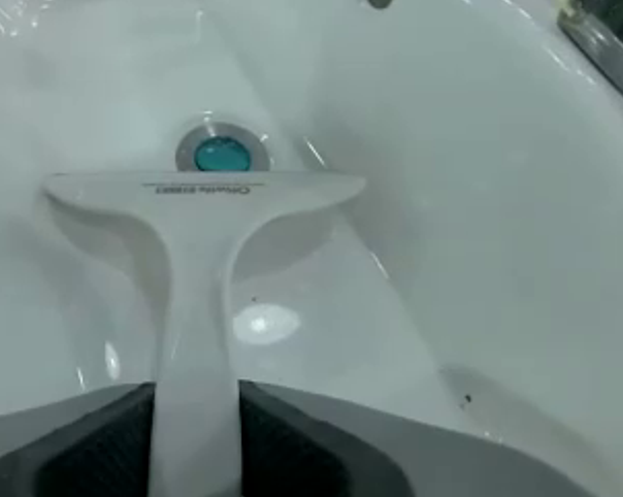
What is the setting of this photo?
A white sink basin
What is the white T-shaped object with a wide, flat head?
It is a squeegee.
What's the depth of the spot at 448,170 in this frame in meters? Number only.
0.142
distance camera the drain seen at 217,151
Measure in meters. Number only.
0.182
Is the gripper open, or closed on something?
Closed on a handle
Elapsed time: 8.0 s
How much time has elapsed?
The elapsed time is 8.0 s.
